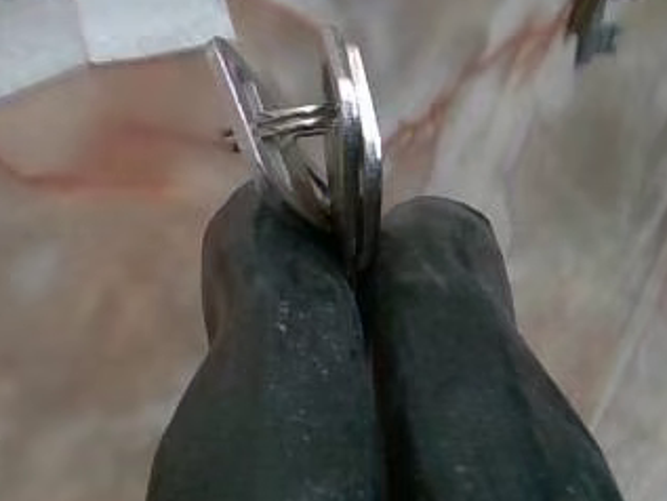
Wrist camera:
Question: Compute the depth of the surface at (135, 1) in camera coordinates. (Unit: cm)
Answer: about 14.3 centimetres

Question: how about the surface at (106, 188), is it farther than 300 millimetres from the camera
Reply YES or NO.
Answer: NO

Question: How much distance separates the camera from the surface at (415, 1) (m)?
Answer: about 0.197 metres

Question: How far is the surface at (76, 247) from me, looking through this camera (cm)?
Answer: about 15.7 centimetres

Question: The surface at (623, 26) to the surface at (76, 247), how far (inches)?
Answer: about 8.0 inches

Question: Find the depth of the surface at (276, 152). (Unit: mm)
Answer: about 87 millimetres

